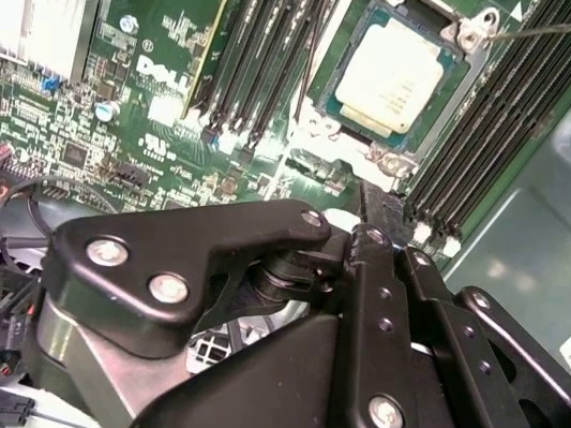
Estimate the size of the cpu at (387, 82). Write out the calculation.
Physical span: about 4.9 cm
Edge pixels: (362, 125), (417, 34)
Span in the image = sqrt((417 - 362)^2 + (125 - 34)^2) = 106 px
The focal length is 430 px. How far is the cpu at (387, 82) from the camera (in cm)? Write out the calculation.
Depth = focal length * physical span / span in the image = 430 * 4.9 / 106 = 19.9 cm
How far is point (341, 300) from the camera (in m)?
0.10
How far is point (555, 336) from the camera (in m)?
0.17
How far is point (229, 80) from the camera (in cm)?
20.8
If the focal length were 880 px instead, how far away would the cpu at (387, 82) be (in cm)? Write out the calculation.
Depth = focal length * physical span / span in the image = 880 * 4.9 / 106 = 40.7 cm
